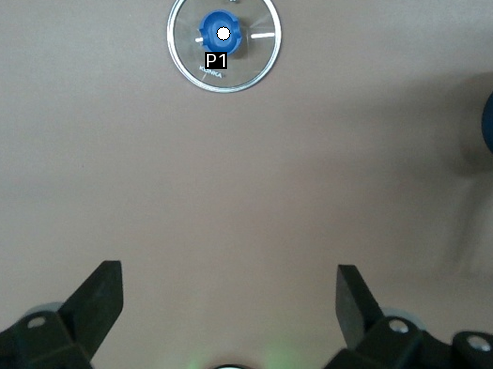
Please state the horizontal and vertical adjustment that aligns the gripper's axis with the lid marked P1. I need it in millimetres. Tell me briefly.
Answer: Approximately 30 mm left and 190 mm up.
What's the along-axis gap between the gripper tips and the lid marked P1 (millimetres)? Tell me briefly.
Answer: 359 mm forward.
